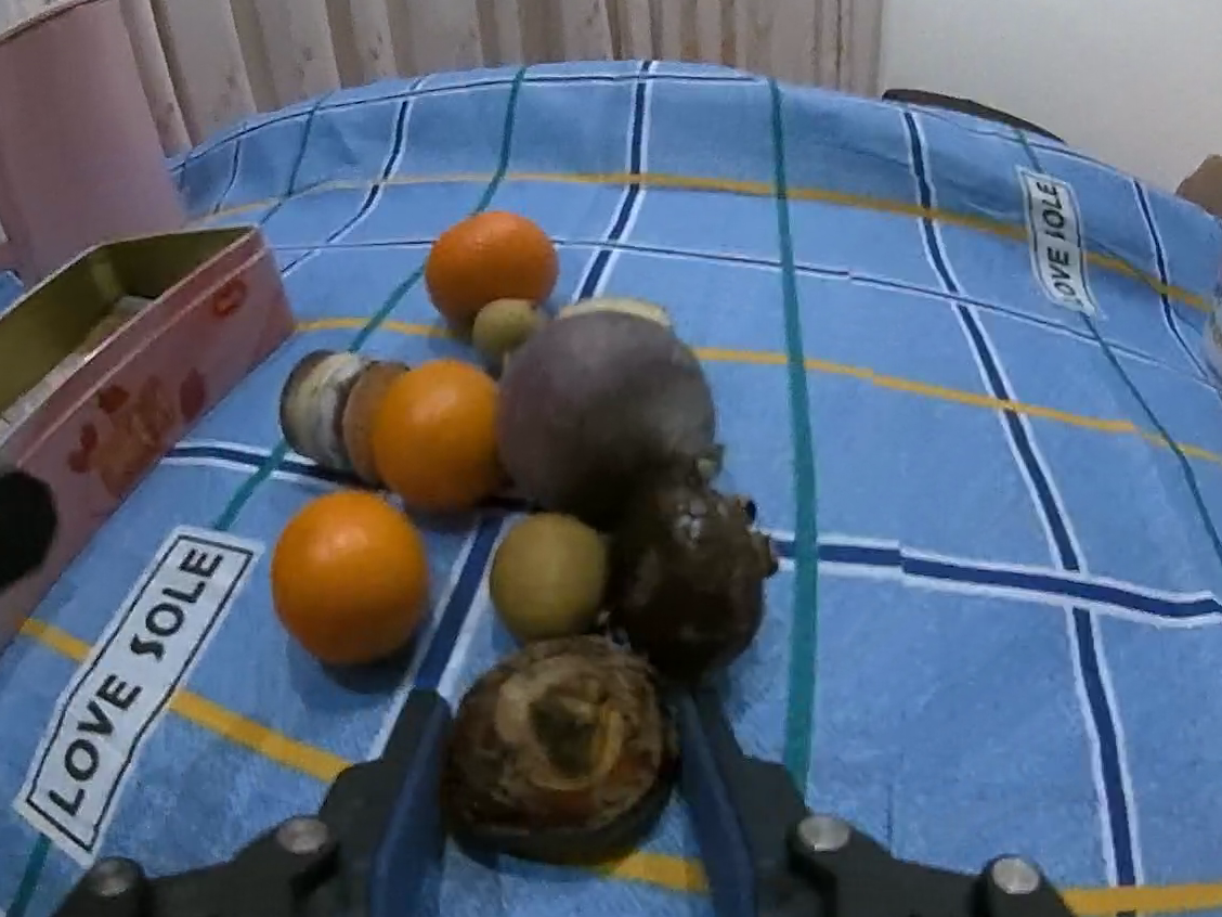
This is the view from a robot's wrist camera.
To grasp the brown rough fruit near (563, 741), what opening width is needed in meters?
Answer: 0.038 metres
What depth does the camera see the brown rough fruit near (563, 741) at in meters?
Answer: 0.102 metres
